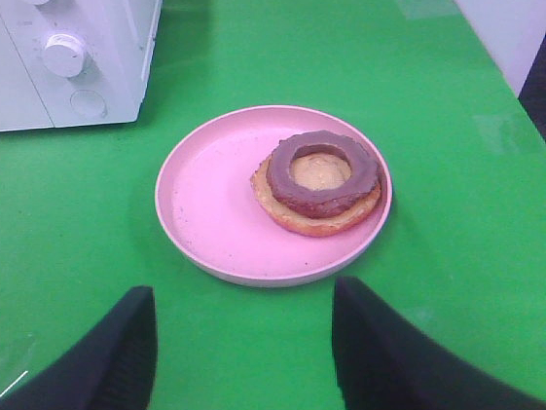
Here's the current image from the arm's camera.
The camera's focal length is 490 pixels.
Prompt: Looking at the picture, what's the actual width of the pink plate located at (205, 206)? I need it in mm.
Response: 211 mm or so.

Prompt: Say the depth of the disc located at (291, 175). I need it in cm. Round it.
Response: The disc located at (291, 175) sits about 44 cm away.

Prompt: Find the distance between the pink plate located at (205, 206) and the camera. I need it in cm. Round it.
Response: Somewhere near 46 cm.

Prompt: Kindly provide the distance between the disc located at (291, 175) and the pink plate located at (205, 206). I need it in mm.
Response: Best guess: 87 mm.

